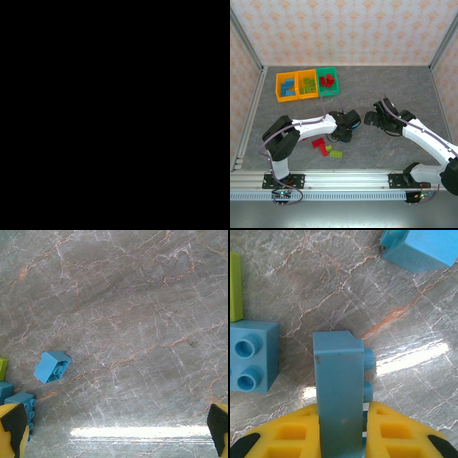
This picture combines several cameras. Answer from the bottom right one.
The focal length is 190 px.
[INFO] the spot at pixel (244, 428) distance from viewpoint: 4.6 inches
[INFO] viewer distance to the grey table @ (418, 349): 4.2 inches
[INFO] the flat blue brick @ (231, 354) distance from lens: 3.3 inches
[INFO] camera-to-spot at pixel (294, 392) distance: 4.4 inches
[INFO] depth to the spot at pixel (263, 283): 3.7 inches
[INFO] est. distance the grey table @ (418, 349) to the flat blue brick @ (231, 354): 3.8 inches
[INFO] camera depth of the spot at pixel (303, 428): 2.7 inches
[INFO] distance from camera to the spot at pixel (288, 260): 3.6 inches
